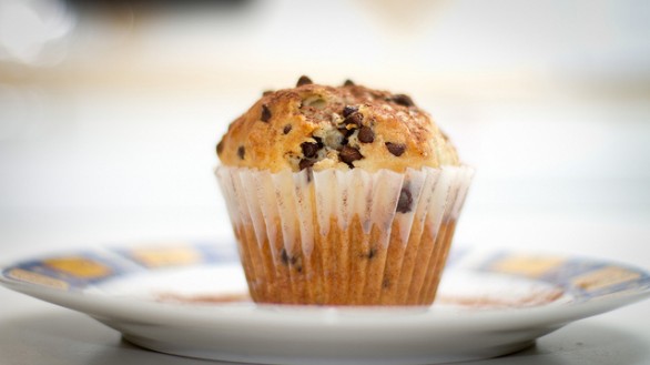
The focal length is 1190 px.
Find the distance between the chocolate chip muffin located at [341, 196] and the camera. Report lengths in cm. 32.6
Tell me how far into the scene the spot at [428, 196] sits, measured from the camera. Report lengths in cm. 33.5
How far does the camera sit from the spot at [321, 192]? Report lengths in cm. 32.6
Estimate how far from the lens the spot at [285, 259] is. Report lengths in cm. 33.6
